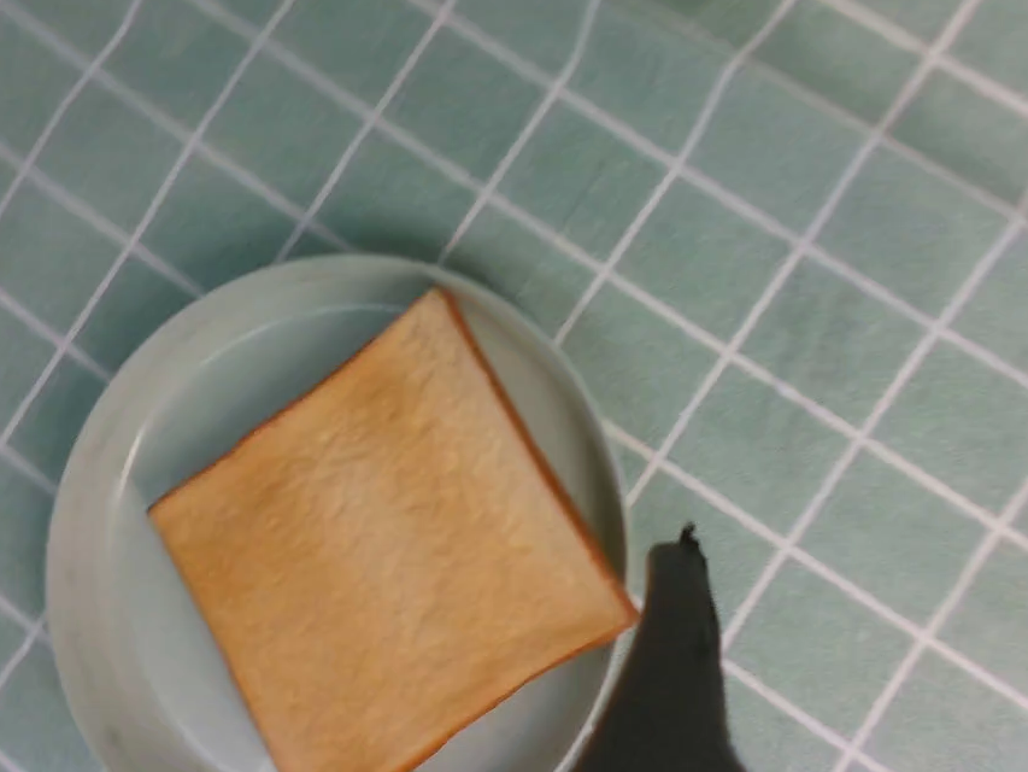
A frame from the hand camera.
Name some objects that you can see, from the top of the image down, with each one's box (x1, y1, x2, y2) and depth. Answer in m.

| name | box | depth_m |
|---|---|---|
| white plate | [47, 256, 627, 772] | 0.356 |
| bread slice | [149, 290, 636, 772] | 0.315 |

